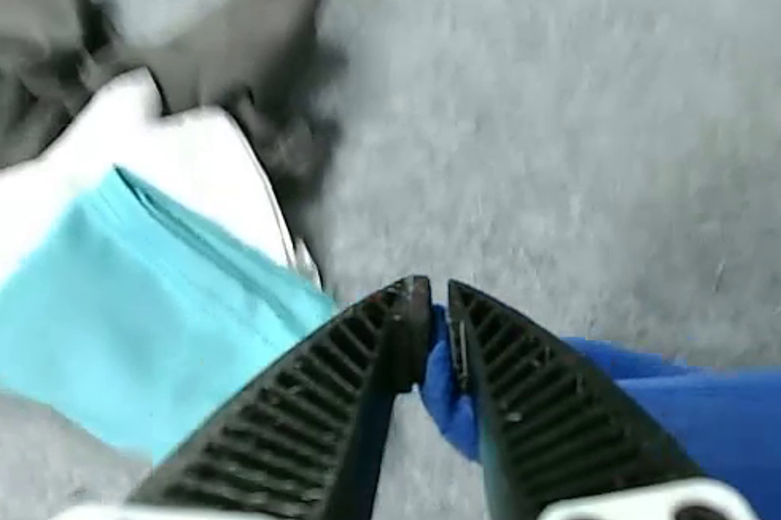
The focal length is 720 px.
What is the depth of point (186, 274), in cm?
31.2
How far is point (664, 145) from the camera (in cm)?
35.1
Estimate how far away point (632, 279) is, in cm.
33.7
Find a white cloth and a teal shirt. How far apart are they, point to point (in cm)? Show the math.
White cloth: pixel (194, 155), depth ≈ 33.1 cm
Teal shirt: pixel (142, 315), depth ≈ 31.0 cm
Difference in the image plane ≈ 7.1 cm
Depth difference = 33.1 - 31.0 = 2.1 cm
Straight-line distance = sqrt(difference in the image plane^2 + depth difference^2) = sqrt(7.1^2 + 2.1^2) = 7.4 cm
